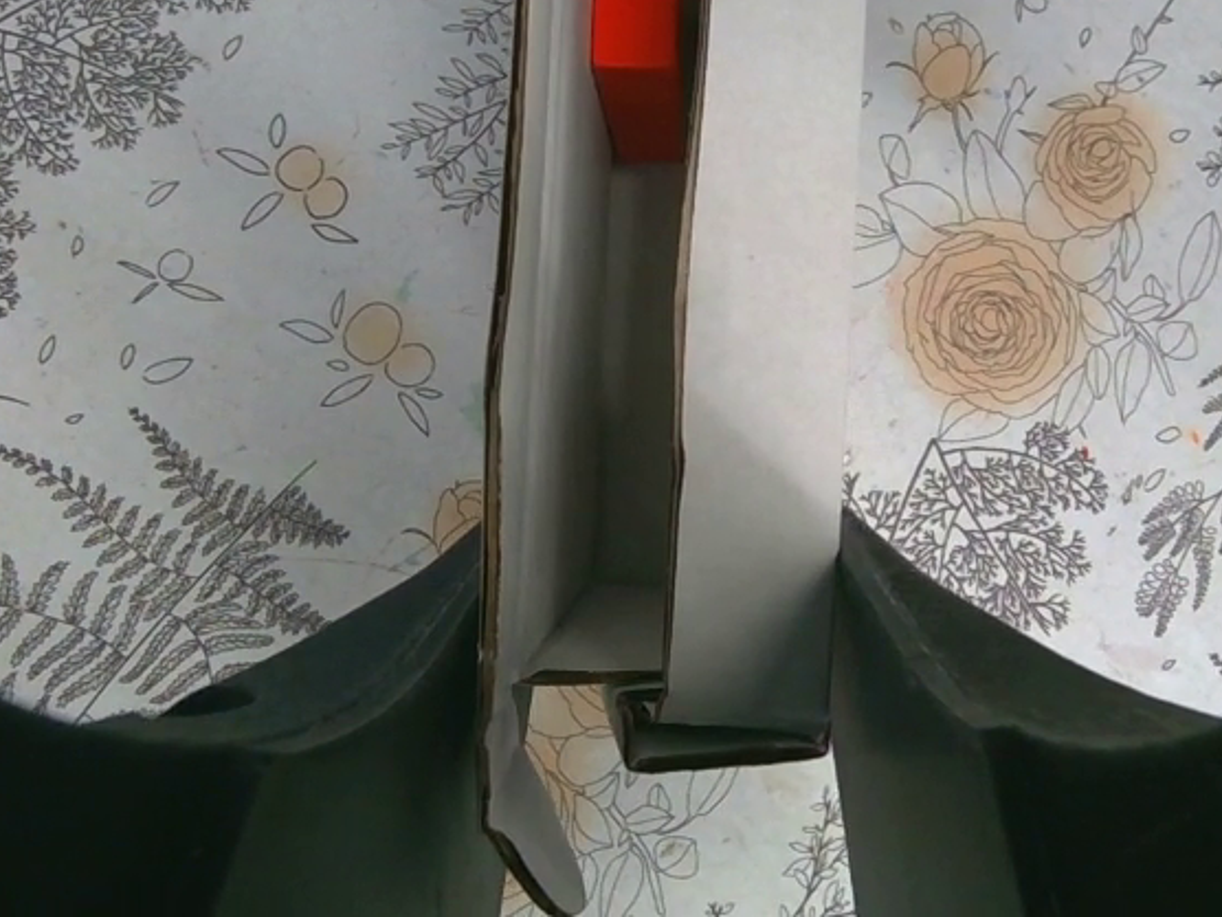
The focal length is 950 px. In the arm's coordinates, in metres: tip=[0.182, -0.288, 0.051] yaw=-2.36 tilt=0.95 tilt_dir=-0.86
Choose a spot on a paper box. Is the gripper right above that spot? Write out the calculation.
Paper box: at (618, 544)
Where the gripper would land: (683, 517)
Error right in the picture: about -0.010 m
Error up in the picture: about -0.006 m
Picture right, in the arm's axes = (cos(yaw), sin(yaw)) = (cos(-2.36), sin(-2.36)) = (-0.710, -0.704)
Picture up, in the arm's axes = (-sin(yaw), cos(yaw)) = (0.704, -0.710)
Move = error right * picture right + error up * picture up = -0.010 * (-0.710, -0.704) + (-0.006) * (0.704, -0.710) = (0.003, 0.011) m
Goal = tip + move = (0.182, -0.288) + (0.003, 0.011) = (0.185, -0.277) m
Distance to move = sqrt(0.003^2 + 0.011^2) = 0.011 m
Lined up (within 0.02 m)? 0.011 < 0.02, so yes
